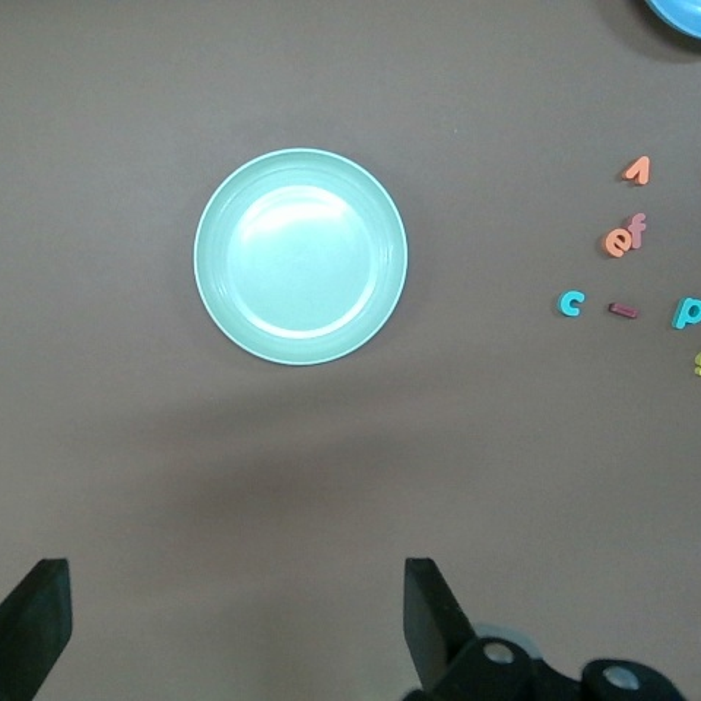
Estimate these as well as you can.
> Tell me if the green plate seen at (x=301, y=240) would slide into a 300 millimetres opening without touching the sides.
Yes.
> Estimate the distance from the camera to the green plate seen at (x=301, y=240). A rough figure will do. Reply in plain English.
Measured from the camera, the green plate seen at (x=301, y=240) is 537 millimetres away.
